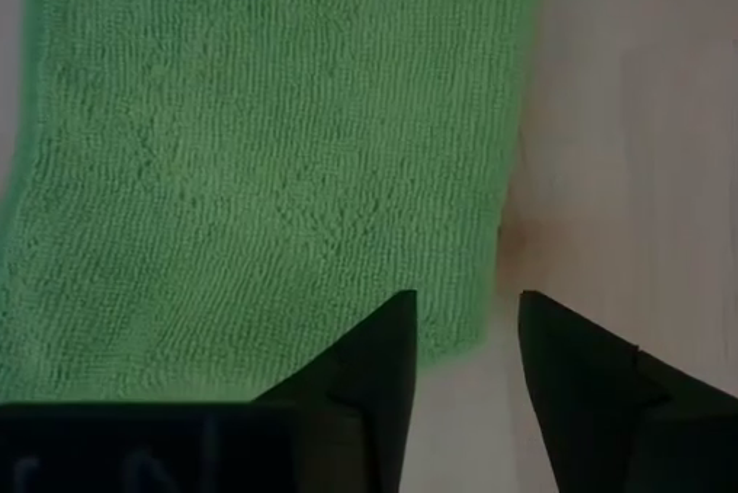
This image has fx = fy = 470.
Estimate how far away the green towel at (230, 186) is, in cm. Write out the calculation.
Physical span ≈ 15.5 cm
Endpoints: (10, 186), (504, 186)
Apparent span = 504 - 10 = 494 px
Distance from the camera = focal length * physical span / apparent span = 470 * 15.5 / 494 = 14.7 cm
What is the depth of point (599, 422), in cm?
6.8
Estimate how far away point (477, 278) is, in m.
0.155
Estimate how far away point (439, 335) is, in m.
0.156
